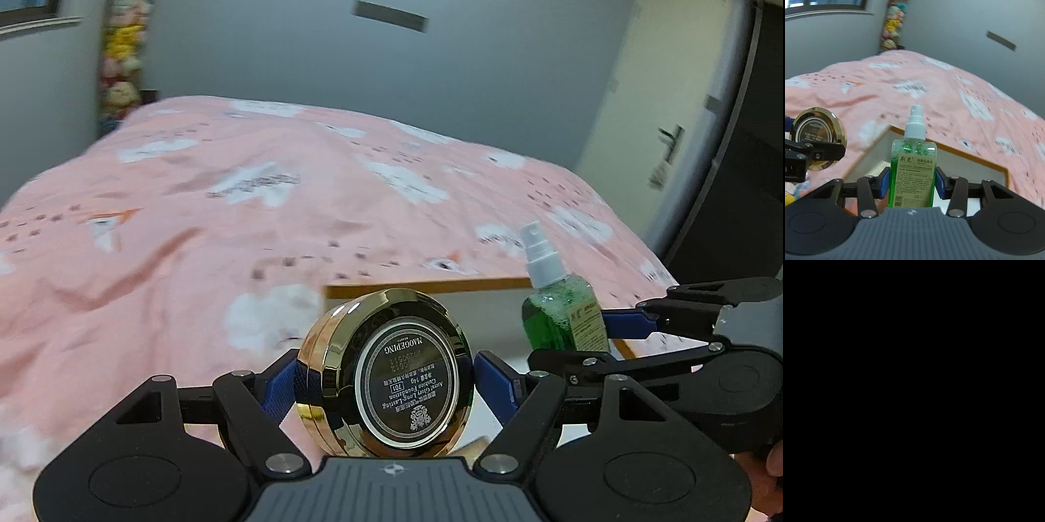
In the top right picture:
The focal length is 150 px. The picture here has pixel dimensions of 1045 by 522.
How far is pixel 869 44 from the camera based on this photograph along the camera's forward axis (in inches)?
70.55

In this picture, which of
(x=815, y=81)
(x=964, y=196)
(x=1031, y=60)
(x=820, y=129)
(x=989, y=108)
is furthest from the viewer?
(x=1031, y=60)

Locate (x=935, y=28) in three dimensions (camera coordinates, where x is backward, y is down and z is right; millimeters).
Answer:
(-1727, -1412, 296)

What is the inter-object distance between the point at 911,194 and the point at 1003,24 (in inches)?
86.11

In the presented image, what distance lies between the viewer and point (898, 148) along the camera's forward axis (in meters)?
0.129

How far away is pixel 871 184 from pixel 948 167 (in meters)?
0.281

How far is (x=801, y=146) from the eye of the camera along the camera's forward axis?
0.089 meters

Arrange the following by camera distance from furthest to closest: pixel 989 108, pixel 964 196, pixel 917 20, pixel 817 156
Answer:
pixel 917 20 > pixel 989 108 > pixel 817 156 > pixel 964 196

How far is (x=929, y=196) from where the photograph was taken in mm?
121

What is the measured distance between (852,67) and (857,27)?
120.8 centimetres

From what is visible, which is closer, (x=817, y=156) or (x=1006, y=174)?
(x=817, y=156)

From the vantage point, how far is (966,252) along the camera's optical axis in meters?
0.033

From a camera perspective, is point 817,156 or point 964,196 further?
point 817,156

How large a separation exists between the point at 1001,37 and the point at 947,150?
1.980m

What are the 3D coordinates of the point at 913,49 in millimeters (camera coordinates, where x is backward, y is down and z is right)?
(-2039, -1220, -28)

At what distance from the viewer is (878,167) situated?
305 millimetres

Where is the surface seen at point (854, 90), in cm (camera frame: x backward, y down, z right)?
(-56.8, -16.4, -24.6)

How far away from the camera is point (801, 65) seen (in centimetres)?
105.0

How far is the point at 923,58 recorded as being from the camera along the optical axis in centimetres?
117.9

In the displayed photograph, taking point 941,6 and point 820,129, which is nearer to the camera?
point 820,129

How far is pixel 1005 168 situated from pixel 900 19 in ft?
7.316

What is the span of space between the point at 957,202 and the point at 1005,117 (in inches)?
34.30

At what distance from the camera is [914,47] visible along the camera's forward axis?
202.0cm
